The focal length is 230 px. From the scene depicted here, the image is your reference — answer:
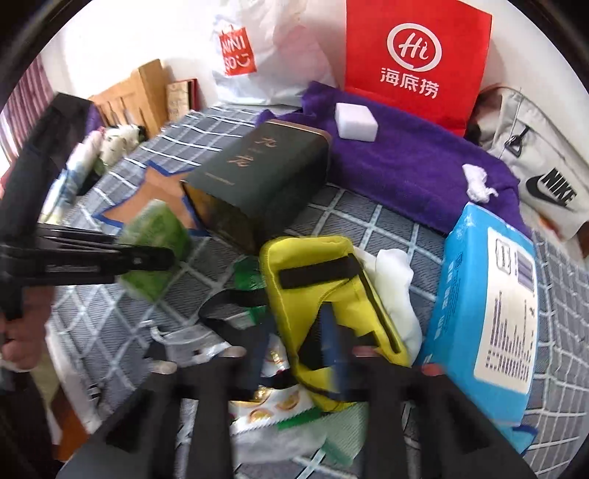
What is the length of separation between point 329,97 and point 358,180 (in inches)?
8.55

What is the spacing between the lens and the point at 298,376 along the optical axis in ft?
0.340

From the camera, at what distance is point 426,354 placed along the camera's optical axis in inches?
4.86

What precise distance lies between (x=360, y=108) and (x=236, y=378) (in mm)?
362

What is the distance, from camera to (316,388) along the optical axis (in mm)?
99

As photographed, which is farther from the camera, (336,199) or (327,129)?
(327,129)

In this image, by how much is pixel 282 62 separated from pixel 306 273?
1.128 feet

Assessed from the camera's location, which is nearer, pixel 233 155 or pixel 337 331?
pixel 337 331

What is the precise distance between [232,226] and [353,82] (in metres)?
0.344

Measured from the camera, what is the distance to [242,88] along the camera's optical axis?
1.097ft

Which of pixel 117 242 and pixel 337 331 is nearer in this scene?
pixel 337 331

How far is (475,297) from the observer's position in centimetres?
10.4

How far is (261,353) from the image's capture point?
0.082 meters

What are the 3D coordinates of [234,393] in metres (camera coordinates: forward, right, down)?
(0.065, -0.022, 0.049)

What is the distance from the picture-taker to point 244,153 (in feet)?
0.556

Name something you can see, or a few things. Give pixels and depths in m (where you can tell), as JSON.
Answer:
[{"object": "white block", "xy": [356, 122], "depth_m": 0.262}, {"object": "white cloth", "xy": [398, 287], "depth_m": 0.124}, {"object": "red bag", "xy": [416, 55]}, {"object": "purple towel", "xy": [405, 162], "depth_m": 0.258}, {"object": "grey bag", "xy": [544, 177]}, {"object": "blue wipes pack", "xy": [485, 313], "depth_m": 0.097}]

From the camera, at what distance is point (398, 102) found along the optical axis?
292 millimetres

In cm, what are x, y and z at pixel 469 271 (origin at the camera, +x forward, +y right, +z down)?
(11.5, 10.9, 1.3)
